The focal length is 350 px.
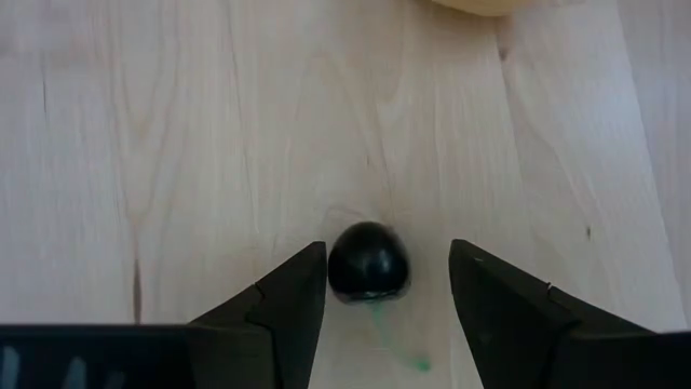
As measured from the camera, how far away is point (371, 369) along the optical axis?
0.116 metres

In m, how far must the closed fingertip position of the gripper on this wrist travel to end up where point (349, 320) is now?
0.025

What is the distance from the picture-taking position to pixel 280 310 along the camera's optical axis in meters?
0.065

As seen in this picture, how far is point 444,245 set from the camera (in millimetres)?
121

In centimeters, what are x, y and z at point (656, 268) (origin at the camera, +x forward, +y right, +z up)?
(12.4, 11.1, -2.5)

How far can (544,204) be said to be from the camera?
12.4 cm

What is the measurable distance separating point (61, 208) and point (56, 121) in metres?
0.030

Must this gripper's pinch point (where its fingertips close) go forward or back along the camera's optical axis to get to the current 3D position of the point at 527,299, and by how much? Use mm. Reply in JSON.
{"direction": "back", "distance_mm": 41}

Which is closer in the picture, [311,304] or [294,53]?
[311,304]

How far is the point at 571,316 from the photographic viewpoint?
0.062m

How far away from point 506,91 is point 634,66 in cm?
5.1

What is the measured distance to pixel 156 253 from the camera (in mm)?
117

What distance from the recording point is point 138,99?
0.120 metres

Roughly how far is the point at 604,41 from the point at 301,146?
0.393 feet

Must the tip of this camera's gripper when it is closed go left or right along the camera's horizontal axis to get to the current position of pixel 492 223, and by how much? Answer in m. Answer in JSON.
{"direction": "right", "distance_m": 0.041}

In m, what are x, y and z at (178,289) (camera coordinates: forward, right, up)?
(0.116, -0.057, -0.030)

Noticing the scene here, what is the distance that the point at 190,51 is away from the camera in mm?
122

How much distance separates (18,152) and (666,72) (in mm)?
234

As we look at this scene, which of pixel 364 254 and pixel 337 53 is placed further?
pixel 337 53

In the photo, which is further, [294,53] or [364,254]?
[294,53]

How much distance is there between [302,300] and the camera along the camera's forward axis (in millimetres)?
79

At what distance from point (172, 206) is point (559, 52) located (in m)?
0.150

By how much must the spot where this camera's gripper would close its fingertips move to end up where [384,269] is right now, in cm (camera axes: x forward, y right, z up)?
(-1.0, 0.0, -0.1)

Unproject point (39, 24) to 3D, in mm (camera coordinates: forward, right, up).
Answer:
(121, -108, 60)

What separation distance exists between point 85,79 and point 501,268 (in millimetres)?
145
